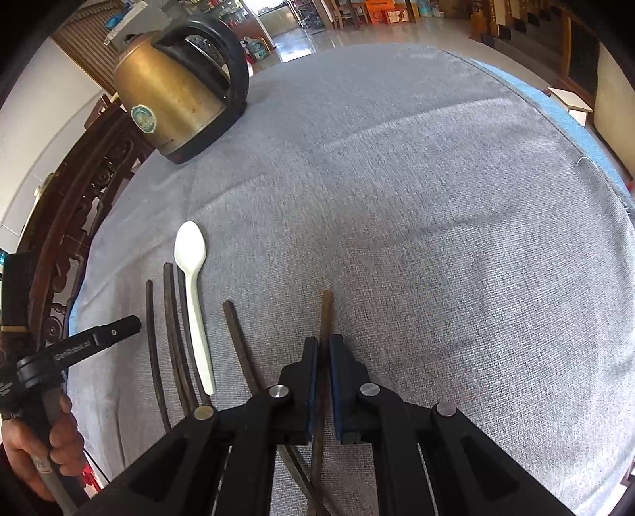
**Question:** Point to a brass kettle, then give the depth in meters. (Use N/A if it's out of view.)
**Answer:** column 175, row 99, 0.197 m

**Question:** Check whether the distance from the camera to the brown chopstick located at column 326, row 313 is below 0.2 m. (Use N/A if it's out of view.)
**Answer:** yes

